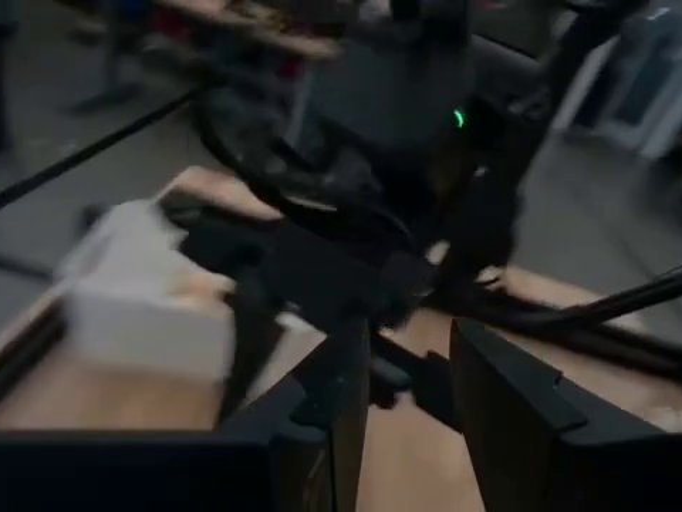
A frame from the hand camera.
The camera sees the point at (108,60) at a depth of 2.998 m.
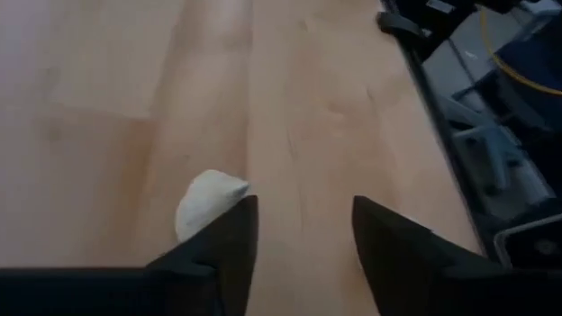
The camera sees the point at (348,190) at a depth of 0.166 m.
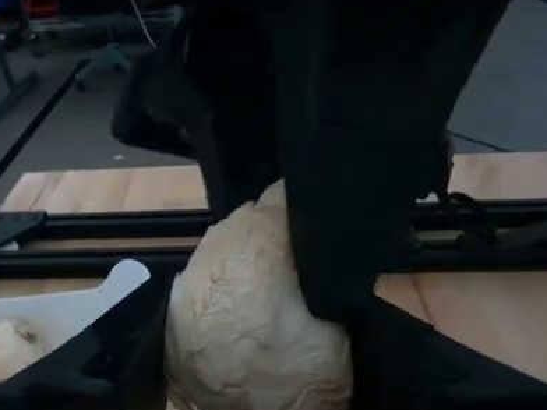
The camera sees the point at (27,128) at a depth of 2.447 m.
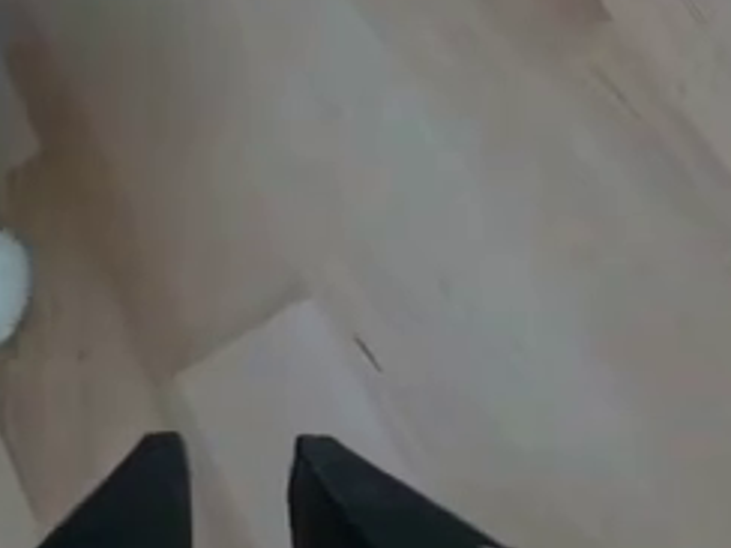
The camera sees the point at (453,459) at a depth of 0.228 m.
